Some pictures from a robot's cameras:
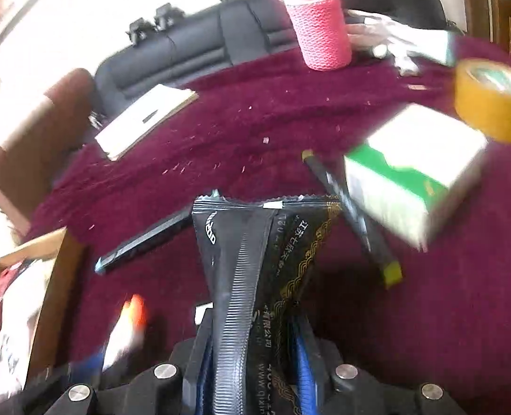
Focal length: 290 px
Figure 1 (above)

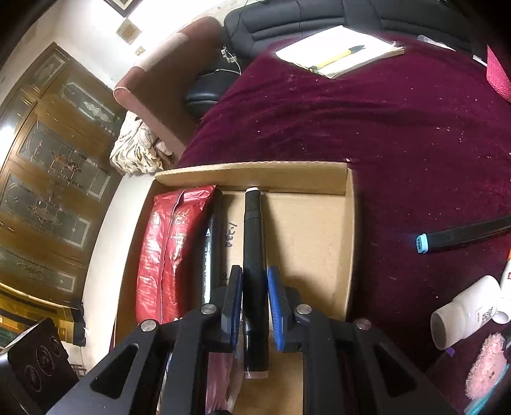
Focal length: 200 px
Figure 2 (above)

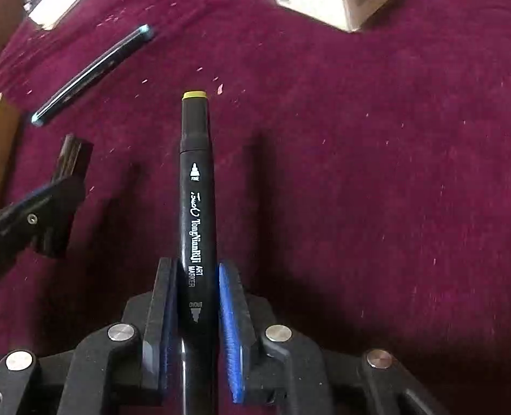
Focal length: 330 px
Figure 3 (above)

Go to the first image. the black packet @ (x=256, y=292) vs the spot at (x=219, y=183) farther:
spot at (x=219, y=183)
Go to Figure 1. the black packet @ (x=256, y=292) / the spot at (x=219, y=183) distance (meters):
0.221
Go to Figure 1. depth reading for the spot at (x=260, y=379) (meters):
0.076
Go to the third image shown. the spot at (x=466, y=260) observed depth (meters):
0.126
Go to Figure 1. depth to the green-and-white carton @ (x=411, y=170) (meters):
0.175
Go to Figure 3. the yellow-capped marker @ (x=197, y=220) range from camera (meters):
0.123
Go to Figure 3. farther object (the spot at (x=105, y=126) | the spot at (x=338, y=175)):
spot at (x=105, y=126)
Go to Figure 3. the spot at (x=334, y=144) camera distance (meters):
0.168
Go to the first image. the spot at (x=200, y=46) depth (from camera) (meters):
1.217
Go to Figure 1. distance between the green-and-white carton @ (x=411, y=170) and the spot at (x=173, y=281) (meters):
0.206
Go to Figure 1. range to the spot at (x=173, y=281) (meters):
0.234
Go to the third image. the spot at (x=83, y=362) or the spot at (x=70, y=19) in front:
spot at (x=83, y=362)
